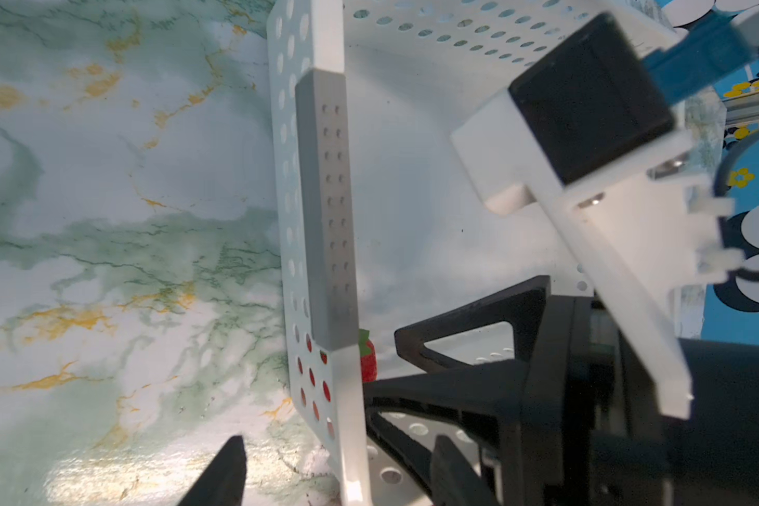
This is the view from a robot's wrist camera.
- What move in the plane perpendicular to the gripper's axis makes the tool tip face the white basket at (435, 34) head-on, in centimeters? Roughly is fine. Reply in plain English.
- 6 centimeters to the right and 11 centimeters up should do it.
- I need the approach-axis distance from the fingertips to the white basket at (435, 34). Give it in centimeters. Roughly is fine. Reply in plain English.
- About 18 centimeters.
